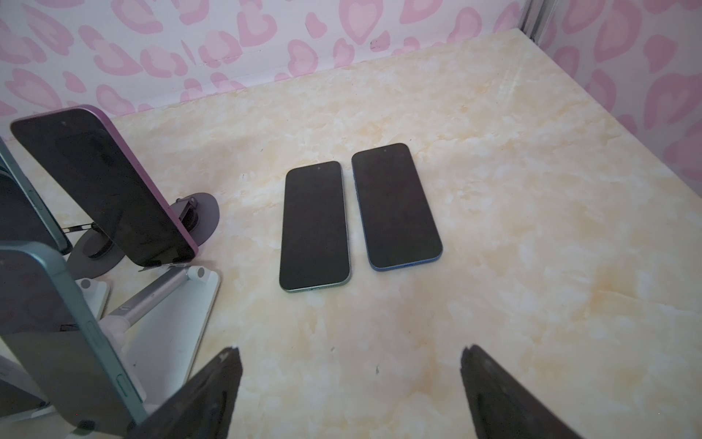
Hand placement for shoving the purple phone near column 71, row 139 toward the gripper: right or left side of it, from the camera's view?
left

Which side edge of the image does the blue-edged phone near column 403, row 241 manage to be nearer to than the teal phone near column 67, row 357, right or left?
right

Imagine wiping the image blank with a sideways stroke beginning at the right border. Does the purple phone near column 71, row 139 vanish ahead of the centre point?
no

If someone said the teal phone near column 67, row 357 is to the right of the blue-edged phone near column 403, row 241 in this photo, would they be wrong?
yes

